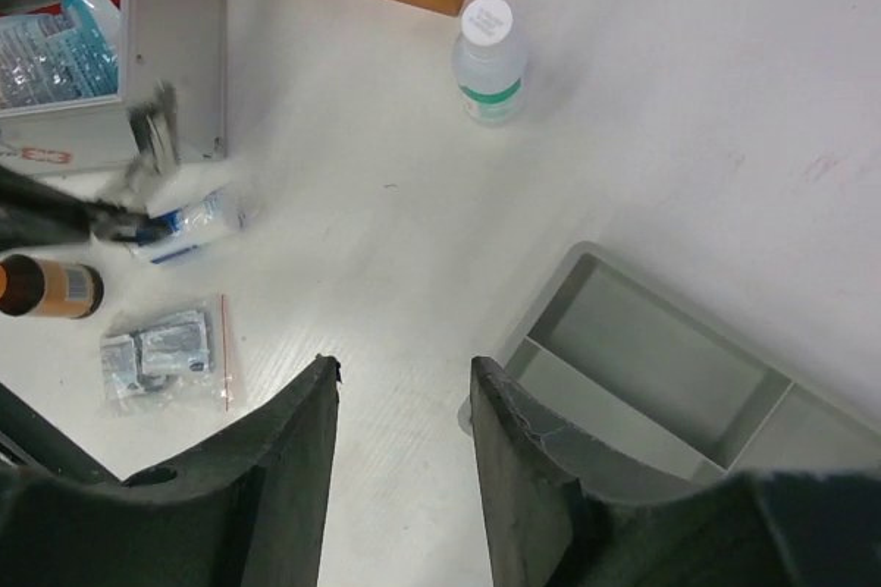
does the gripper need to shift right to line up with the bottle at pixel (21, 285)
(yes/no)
no
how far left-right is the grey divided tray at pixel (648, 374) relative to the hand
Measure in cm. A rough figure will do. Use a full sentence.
The TCP must translate sideways to align with the grey divided tray at pixel (648, 374), by 16cm right.
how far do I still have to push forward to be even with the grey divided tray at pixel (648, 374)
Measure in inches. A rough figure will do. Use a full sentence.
The approach-axis offset between the TCP and the grey divided tray at pixel (648, 374) is 5in.
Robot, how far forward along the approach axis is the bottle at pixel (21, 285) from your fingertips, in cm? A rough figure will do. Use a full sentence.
The axial distance from the jaws to the bottle at pixel (21, 285) is 18cm.
